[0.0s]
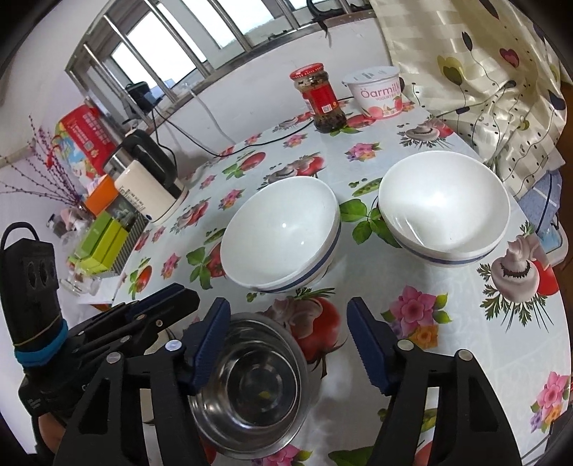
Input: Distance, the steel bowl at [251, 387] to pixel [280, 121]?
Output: 61.9 centimetres
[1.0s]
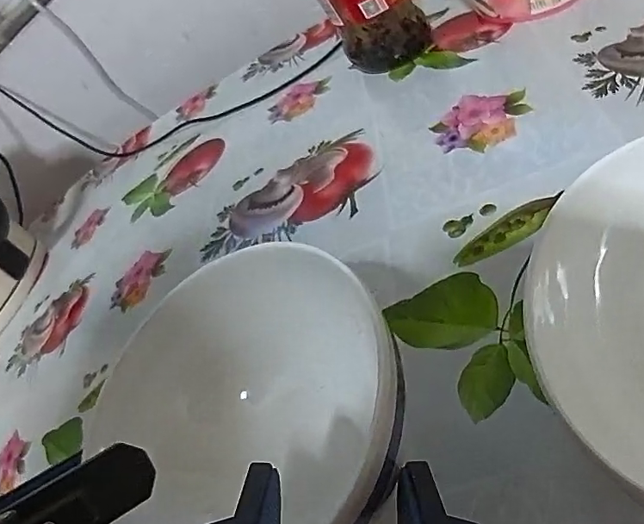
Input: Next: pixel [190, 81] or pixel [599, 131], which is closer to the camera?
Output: pixel [599, 131]
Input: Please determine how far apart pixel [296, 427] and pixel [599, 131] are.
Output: 19.2 centimetres
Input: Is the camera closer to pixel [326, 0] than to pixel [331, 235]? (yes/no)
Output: no
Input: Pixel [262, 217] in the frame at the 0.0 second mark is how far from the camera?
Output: 21.8 centimetres
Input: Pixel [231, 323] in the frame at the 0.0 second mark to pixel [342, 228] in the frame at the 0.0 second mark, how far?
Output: 15.0 centimetres
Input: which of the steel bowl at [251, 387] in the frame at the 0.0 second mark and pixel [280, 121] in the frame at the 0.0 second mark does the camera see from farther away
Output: pixel [280, 121] in the frame at the 0.0 second mark
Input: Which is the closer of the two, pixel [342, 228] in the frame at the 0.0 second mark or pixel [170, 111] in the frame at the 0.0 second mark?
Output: pixel [342, 228] in the frame at the 0.0 second mark
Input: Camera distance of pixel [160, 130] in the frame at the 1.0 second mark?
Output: 54.7 centimetres
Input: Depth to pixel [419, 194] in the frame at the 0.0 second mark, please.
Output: 17.1 centimetres
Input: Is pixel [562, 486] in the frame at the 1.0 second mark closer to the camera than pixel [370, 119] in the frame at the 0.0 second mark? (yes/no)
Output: yes
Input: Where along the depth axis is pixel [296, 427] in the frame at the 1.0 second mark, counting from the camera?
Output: 16.2 centimetres
